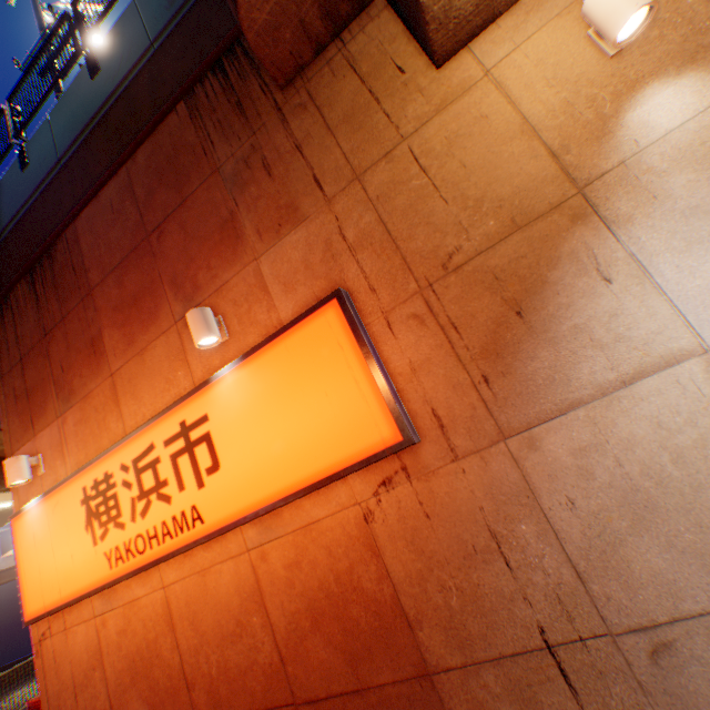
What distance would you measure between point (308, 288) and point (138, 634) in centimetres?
493

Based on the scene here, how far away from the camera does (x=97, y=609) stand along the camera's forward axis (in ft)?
16.3

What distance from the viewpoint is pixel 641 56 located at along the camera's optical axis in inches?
110

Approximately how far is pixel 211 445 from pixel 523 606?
3.38m

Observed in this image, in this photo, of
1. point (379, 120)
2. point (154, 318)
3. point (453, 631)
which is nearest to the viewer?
point (453, 631)

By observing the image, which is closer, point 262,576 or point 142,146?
point 262,576

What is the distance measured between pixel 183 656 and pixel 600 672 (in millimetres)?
4345

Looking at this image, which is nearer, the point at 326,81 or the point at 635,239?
the point at 635,239

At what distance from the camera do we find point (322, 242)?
393 centimetres

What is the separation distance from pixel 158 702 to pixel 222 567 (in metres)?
1.99

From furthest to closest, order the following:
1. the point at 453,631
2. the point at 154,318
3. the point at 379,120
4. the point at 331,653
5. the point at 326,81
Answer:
the point at 154,318, the point at 326,81, the point at 379,120, the point at 331,653, the point at 453,631

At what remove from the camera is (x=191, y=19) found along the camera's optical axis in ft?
17.8

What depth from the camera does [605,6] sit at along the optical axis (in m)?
2.58

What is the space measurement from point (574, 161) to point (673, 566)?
10.2 feet

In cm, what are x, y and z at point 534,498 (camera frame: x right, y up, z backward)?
(143, -115, -283)

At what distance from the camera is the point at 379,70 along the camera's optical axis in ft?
12.5

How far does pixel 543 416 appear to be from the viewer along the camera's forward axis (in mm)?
2861

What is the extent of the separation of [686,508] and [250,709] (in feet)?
14.9

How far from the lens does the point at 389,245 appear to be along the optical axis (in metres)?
3.58

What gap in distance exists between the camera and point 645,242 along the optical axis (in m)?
2.68

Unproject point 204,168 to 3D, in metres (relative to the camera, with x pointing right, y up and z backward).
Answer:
(-2.06, 2.56, -4.86)

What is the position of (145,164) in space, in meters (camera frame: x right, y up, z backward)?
(-3.21, 2.92, -5.44)
